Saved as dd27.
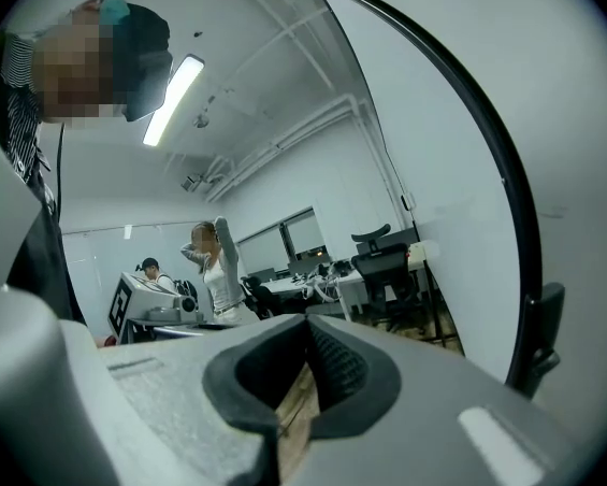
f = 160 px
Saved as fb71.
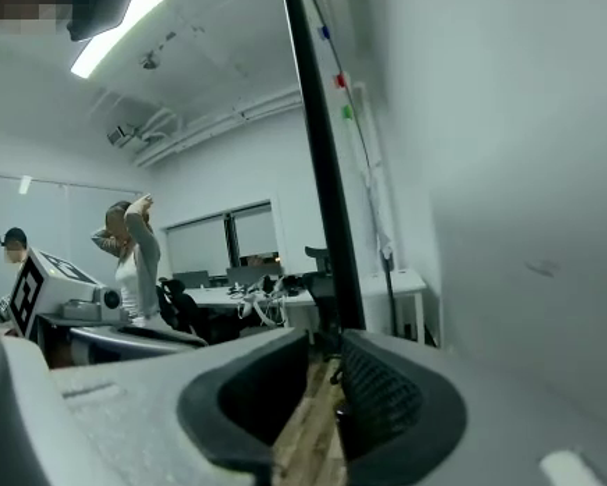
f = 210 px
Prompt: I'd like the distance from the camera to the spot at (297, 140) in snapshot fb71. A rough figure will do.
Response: Approx. 245 cm.

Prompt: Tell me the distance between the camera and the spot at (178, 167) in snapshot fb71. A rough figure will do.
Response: Approx. 279 cm.

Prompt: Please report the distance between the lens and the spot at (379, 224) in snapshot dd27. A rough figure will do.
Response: Approx. 221 cm.

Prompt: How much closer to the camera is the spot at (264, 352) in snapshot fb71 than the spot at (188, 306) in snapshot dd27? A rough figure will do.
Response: 10 cm.

